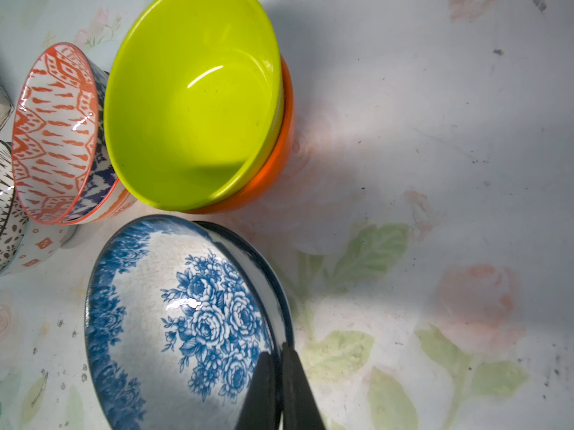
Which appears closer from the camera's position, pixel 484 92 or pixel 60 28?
pixel 484 92

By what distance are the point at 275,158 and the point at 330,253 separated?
0.077 metres

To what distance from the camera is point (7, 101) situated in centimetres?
31.8

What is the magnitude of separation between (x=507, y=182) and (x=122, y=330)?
235mm

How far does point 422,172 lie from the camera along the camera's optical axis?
0.539 feet

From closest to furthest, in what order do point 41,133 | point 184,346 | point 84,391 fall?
1. point 184,346
2. point 41,133
3. point 84,391

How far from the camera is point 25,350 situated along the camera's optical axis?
0.804 feet

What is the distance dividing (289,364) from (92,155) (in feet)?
0.499

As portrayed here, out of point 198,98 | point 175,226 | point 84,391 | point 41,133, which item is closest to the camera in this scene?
point 175,226

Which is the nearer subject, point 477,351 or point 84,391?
point 477,351

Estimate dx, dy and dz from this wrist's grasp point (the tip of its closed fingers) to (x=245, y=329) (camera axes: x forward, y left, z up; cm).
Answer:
(3.5, 1.7, -0.5)

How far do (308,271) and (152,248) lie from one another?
102 millimetres

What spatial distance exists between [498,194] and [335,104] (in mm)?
115

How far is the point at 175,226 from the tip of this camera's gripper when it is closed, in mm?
71

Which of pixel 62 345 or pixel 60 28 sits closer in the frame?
pixel 62 345

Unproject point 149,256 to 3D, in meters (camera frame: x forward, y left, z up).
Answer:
(0.127, 0.076, -0.021)

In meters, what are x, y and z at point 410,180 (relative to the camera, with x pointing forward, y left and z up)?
(0.166, -0.080, 0.021)

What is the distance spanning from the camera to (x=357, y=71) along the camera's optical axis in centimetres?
18.6

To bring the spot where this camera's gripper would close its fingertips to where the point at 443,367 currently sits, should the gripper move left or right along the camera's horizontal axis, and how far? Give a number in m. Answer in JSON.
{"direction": "right", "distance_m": 0.097}

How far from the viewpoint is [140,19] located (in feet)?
0.433

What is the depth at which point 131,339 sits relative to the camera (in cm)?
12.7

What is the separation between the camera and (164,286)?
5.37 inches

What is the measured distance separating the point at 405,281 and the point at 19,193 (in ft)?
0.946

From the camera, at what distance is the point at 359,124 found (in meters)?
0.180

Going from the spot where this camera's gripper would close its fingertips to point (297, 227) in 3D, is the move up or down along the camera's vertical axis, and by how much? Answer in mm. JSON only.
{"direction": "up", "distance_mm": 44}

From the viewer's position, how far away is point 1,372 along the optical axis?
0.823 feet

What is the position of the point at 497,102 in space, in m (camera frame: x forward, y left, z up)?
(0.159, -0.128, 0.064)
